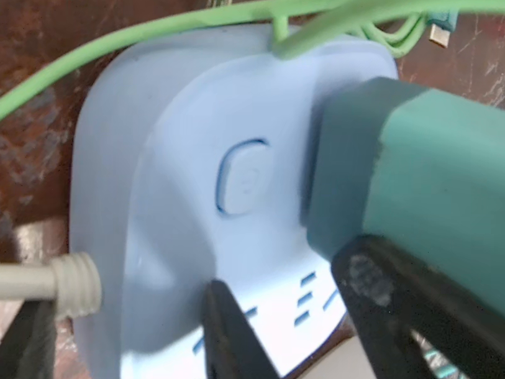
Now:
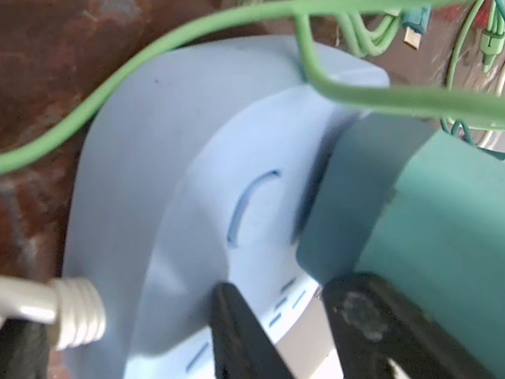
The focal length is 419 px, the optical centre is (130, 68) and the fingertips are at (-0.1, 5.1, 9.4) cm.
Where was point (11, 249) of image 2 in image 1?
out of view
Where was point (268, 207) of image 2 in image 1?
[258, 176]
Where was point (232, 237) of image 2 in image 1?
[220, 205]
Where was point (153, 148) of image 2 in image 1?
[127, 116]
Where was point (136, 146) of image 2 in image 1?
[114, 119]
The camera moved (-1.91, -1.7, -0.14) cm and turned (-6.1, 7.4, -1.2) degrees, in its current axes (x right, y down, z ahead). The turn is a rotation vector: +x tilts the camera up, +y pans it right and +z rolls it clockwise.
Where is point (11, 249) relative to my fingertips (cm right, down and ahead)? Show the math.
In image 1: out of view, so can't triangulate
Depth ~ 9.4 cm
Right of the camera ~ -2.7 cm
Down from the camera ~ 3.8 cm
Offset = (right, down, depth) - fingertips = (-2.7, 3.8, 9.4) - (-0.1, 5.1, 9.4) = (-2.6, -1.3, 0.0) cm
Between the fingers? maybe
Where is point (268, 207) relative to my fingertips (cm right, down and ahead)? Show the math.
In image 1: (258, 176)
Lens distortion: small
Corrected for the turn = (258, 176) rotated by (6.1, -7.4, 1.2) degrees = (197, 129)
Shift in y = 129 - 207 = -78 px
Pixels from centre = 129 - 68 = 61 px
Depth = (focal length * move down - pixels from centre * move ahead) / shift = (419 * (-1.7) - 61 * (-0.14)) / (-78) = (-712.3 - (-8.54)) / (-78) = -703.76 / (-78) = 9.0 cm
Right of the camera ~ 3.0 cm
Down from the camera ~ 2.8 cm
Offset = (right, down, depth) - fingertips = (3.0, 2.8, 9.0) - (-0.1, 5.1, 9.4) = (3.1, -2.3, -0.4) cm
Between the fingers? no
